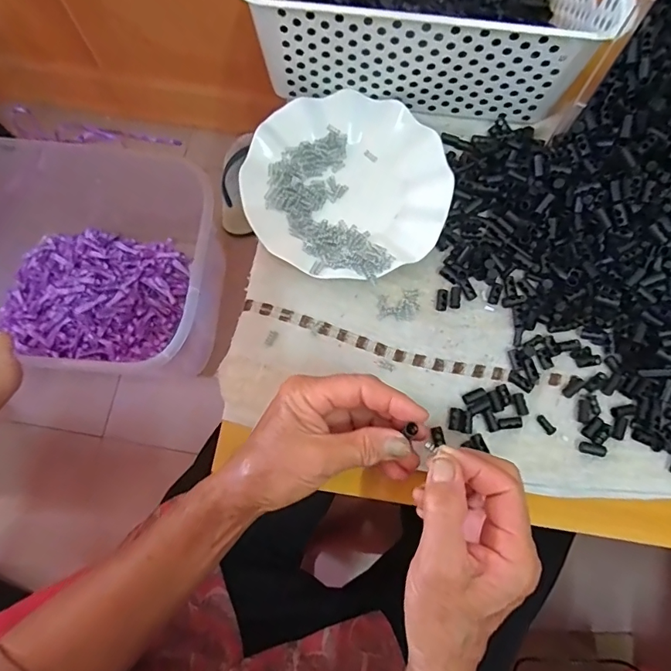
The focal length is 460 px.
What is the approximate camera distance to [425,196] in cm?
41.5

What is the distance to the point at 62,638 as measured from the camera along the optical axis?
299 mm

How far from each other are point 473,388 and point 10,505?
91.3 cm

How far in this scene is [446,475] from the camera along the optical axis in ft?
0.884

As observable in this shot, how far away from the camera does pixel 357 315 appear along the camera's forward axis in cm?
39.9

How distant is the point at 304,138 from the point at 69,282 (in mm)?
644

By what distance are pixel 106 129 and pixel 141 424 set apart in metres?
0.630

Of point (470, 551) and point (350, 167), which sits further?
point (350, 167)

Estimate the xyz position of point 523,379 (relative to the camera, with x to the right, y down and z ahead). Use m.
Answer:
(0.156, 0.037, 0.379)

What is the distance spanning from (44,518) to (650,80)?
111.4 cm

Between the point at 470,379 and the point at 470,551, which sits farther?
the point at 470,379

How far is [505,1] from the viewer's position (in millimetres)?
446

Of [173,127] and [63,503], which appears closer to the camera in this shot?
[63,503]

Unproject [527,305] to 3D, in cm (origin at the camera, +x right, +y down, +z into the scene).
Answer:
(16.5, -2.6, 39.3)

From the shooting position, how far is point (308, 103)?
0.429 metres

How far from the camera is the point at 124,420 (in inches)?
35.21

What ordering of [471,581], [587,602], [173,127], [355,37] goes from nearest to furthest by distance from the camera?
[471,581] < [355,37] < [587,602] < [173,127]

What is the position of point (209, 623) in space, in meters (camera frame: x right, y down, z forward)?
(-0.108, 0.246, 0.391)

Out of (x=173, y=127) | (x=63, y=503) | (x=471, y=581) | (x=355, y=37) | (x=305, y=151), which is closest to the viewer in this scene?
(x=471, y=581)

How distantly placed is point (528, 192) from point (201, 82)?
746 mm

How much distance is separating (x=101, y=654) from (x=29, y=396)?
0.658 metres

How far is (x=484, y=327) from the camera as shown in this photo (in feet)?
1.294

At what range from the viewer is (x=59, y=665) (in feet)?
0.969
